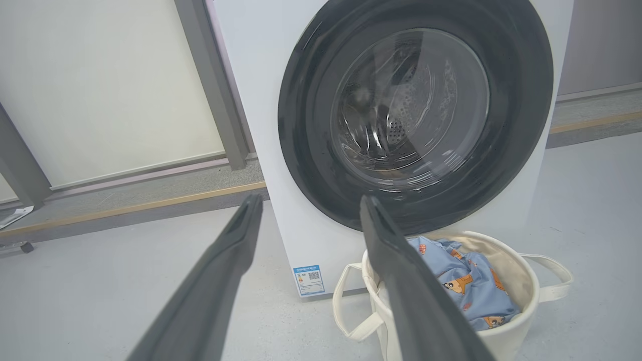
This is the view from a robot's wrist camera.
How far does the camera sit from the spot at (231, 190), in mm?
1183 mm
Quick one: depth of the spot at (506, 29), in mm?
373 mm
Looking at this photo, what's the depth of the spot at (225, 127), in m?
1.197 m
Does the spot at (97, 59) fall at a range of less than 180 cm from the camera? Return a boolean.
True
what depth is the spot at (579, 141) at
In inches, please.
47.1 in
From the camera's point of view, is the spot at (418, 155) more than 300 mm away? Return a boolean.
True
